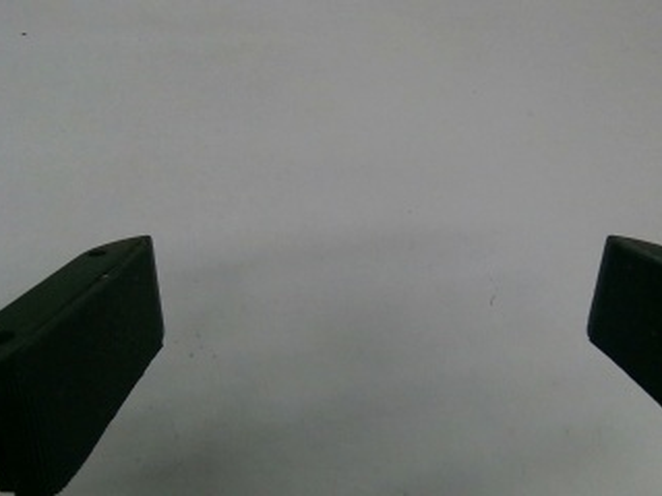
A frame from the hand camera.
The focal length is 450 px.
**Find the distance between the surface at (377, 205) and the camera. In cm, please.**
16 centimetres.

**distance camera the surface at (489, 476)
In cm, please.**
12 centimetres.

**How far back from the lens is the surface at (600, 459) in cm?**
13 centimetres.

**What's the length of the vector from the surface at (278, 302) to the surface at (623, 439) in cm?**
12 centimetres.

**what is distance between the surface at (220, 85) and the surface at (483, 224)
In cm, please.**
12 centimetres.

